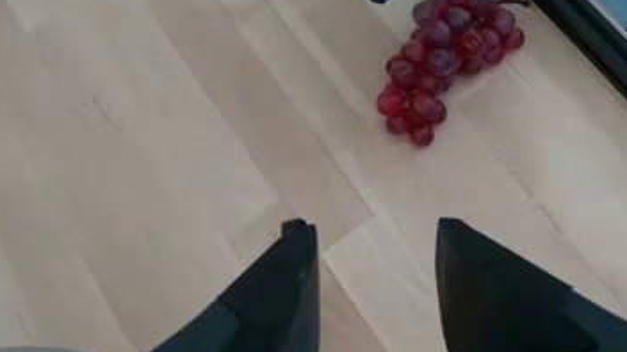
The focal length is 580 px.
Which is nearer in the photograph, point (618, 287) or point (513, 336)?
point (513, 336)

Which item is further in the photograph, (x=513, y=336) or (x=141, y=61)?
(x=141, y=61)

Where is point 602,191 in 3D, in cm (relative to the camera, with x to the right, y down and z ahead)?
(19.9, 1.0, 39.2)

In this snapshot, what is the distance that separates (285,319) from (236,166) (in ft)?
1.181

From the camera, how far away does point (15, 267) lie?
420 mm

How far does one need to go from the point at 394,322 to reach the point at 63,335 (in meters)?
0.230

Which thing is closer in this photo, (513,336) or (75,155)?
(513,336)

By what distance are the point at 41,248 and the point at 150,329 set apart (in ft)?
0.338

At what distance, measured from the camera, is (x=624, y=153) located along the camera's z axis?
0.397 metres

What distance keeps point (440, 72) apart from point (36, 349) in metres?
0.341

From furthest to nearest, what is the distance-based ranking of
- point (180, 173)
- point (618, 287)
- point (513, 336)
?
point (180, 173) > point (618, 287) > point (513, 336)

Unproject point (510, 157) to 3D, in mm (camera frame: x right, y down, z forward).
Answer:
(139, -14, 404)

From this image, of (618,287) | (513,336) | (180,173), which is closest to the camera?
(513,336)

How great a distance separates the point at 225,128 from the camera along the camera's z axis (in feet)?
1.409

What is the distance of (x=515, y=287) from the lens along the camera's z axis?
0.249 ft

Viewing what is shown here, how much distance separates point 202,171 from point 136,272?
8.5 centimetres

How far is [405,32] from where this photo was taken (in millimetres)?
433

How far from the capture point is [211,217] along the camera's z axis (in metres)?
0.415

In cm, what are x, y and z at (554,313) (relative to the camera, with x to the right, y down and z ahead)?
(2.8, 1.6, 6.8)

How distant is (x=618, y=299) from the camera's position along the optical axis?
0.375 metres

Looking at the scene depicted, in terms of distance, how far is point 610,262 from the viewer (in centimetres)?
38.1

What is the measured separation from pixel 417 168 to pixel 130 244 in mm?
212

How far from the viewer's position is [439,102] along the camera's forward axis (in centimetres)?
40.5
